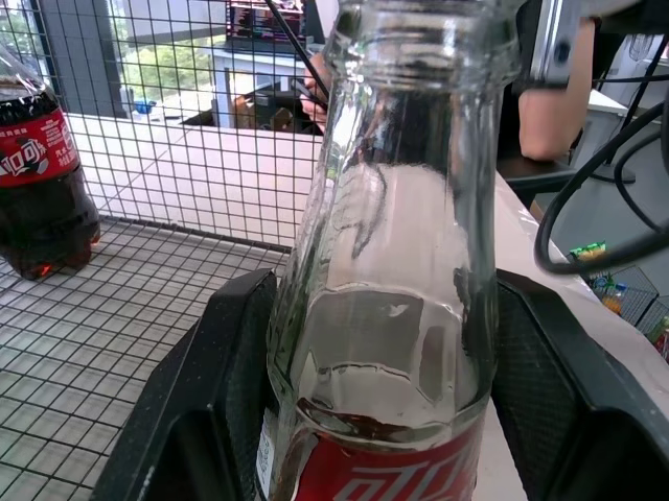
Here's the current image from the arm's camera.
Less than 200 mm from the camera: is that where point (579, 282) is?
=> No.
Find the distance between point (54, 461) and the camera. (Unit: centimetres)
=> The camera is 16.9 cm from point (54, 461).
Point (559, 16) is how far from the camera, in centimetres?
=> Point (559, 16) sits about 11.3 cm away.
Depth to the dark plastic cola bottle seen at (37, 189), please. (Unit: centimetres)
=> The dark plastic cola bottle seen at (37, 189) sits about 23.1 cm away.
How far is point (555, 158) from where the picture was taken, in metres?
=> 0.630 m or so.
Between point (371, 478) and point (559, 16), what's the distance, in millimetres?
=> Looks like 126 mm.
